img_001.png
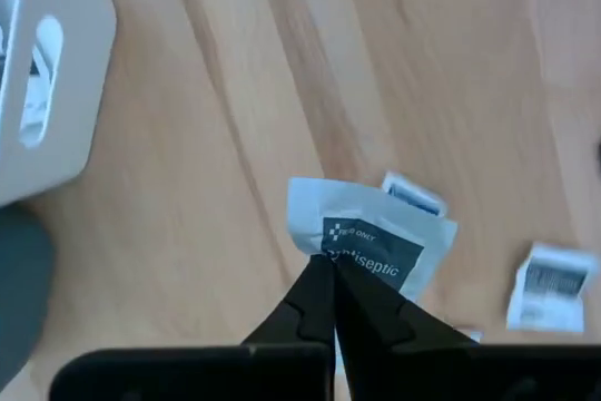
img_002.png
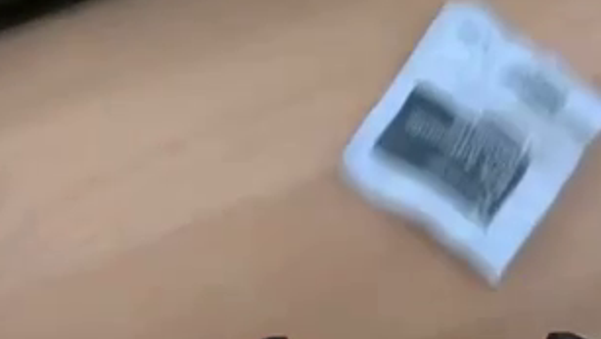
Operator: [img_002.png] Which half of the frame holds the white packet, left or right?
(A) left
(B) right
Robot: B
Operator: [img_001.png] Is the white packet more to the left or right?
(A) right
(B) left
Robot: A
